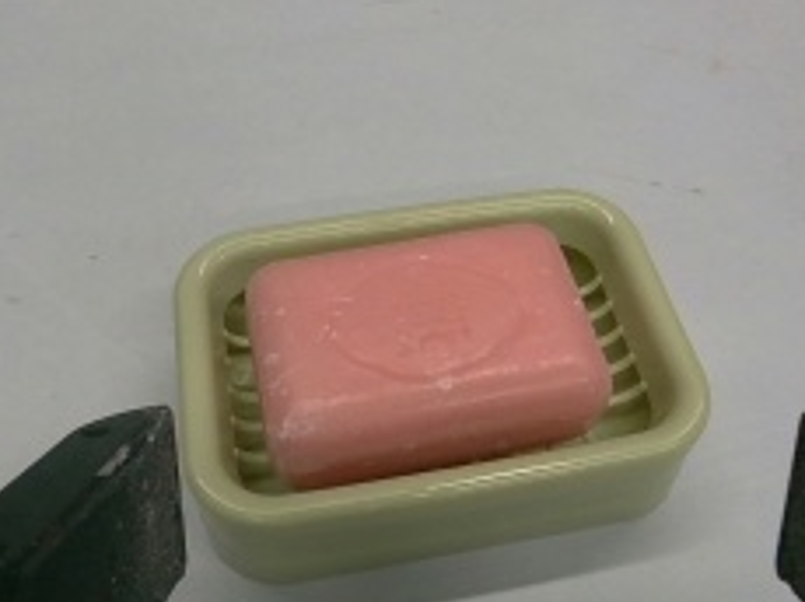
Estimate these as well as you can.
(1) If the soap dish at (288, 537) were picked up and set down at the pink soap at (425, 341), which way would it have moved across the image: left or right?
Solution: right
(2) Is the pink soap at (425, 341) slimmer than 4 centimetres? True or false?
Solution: false
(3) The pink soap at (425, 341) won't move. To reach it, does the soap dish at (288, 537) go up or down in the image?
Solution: up
